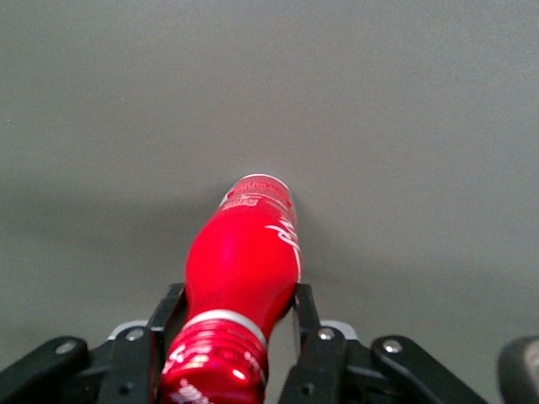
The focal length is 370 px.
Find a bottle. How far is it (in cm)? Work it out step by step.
Pixel: (242, 273)
Opposite edges: (184, 282), (289, 305)
Apparent size = sqrt((289 - 184)**2 + (305 - 282)**2) = 107 px
Physical size ~ 3.9 cm
Distance = focal length * physical size / apparent size = 370 * 3.9 / 107 = 13.5 cm
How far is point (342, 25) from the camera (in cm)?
24.4
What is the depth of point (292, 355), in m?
0.286
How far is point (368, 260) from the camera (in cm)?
27.0
